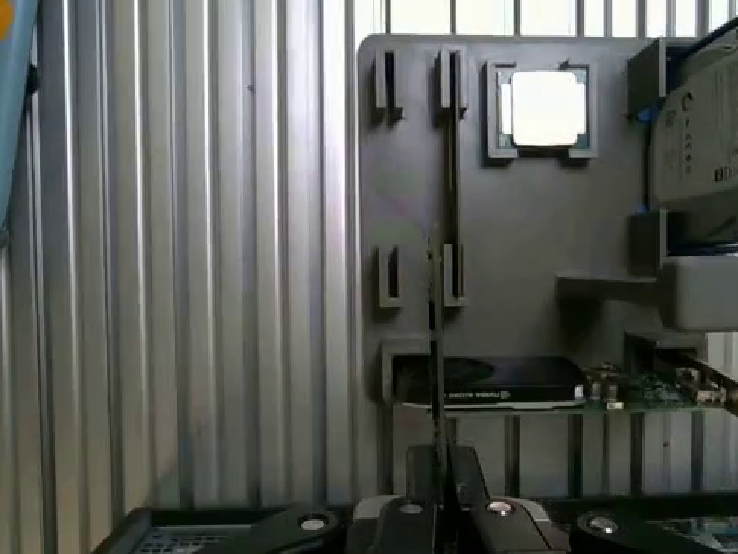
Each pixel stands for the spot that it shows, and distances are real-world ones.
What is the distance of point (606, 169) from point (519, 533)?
30.5 centimetres

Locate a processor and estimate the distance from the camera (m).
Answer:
(543, 105), 0.343 m

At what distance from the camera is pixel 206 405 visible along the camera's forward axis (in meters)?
0.361

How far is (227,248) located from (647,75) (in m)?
0.261

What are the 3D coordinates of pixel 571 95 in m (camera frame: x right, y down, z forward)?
(0.117, -0.105, 0.343)

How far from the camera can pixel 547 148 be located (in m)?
0.348

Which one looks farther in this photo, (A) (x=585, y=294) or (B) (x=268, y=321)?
(B) (x=268, y=321)

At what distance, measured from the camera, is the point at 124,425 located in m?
0.358

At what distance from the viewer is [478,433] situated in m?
0.366

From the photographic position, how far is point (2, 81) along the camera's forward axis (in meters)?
0.312

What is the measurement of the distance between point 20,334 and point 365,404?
0.680 feet

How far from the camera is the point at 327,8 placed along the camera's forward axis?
36.3 cm

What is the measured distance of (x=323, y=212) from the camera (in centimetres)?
36.2

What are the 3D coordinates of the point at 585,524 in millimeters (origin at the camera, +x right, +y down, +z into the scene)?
(37, 43, 100)

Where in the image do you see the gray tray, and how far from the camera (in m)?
[516, 232], 0.356 m

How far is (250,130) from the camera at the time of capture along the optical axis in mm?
364

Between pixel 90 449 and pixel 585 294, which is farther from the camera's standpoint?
pixel 90 449

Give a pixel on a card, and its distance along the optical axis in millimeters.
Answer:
[577,382], 285 millimeters

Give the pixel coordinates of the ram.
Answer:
(437, 355)

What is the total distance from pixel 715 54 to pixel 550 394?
18.6cm

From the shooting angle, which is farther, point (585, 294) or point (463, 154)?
point (463, 154)
